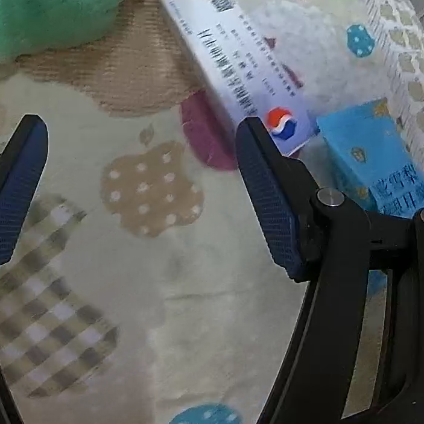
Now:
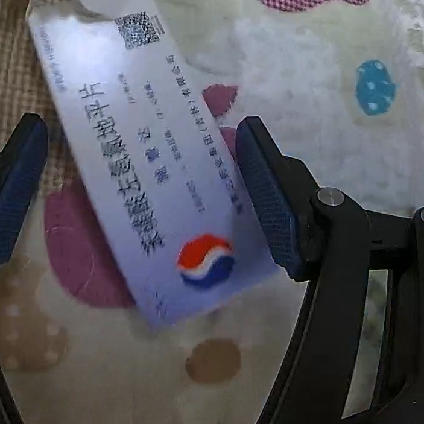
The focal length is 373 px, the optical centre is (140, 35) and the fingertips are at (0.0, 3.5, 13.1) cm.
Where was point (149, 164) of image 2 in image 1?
[242, 70]
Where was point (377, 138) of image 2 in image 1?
[366, 72]
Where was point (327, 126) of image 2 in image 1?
[332, 63]
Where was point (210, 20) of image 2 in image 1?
[253, 1]
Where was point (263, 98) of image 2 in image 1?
[291, 44]
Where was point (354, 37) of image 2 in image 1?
[343, 10]
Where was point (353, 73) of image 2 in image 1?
[344, 32]
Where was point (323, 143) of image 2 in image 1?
[331, 73]
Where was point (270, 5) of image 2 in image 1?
out of view
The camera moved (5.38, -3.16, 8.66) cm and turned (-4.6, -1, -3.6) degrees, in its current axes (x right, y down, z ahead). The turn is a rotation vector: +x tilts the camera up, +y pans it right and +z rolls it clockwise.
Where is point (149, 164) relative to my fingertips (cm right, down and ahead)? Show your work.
Same point in image 1: (242, 70)
Lens distortion: small
With the camera's turn undone = (242, 70) rotated by (4.6, 1, 3.6) degrees = (247, 47)
Parallax in y = 47 - 164 = -117 px
Pixels from centre = 47 - 35 = 12 px
Depth = (focal length · move down - pixels from centre · move ahead) / parallax = (373 · (-3.16) - 12 · 8.66) / (-117) = (-1178.68 - 103.92) / (-117) = -1282.6 / (-117) = 11.0 cm
Right of the camera ≈ 0.3 cm
Down from the camera ≈ 4.0 cm
From the fingertips = (right, down, depth) - fingertips = (0.3, 4.0, 11.0) - (0.0, 3.5, 13.1) = (0.3, 0.5, -2.1) cm
Is that point where the fingertips would close? yes
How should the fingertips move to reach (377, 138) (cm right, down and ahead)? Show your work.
Same point in image 1: (366, 72)
Lens distortion: too large to triangulate
Depth ≈ 14.9 cm
Right of the camera ≈ 11.5 cm
Down from the camera ≈ 5.0 cm
From the fingertips = (right, down, depth) - fingertips = (11.5, 5.0, 14.9) - (0.0, 3.5, 13.1) = (11.5, 1.5, 1.8) cm
Is that point where the fingertips would close? no
